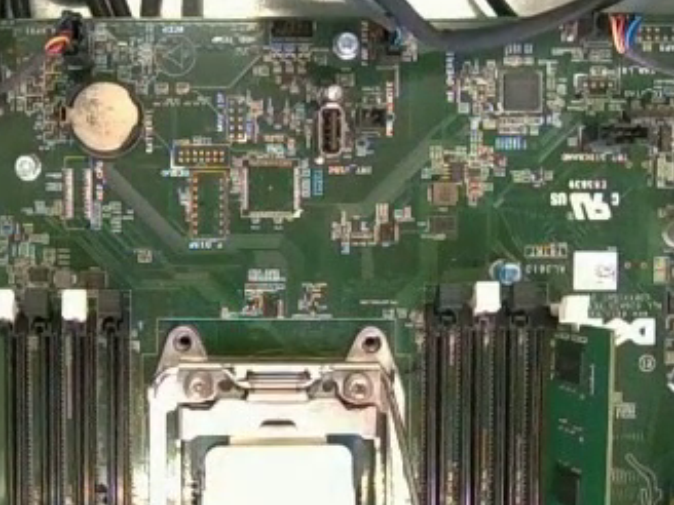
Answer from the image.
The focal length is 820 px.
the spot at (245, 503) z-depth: 9 in
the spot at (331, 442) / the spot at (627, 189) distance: 5 in
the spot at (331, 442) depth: 9 in
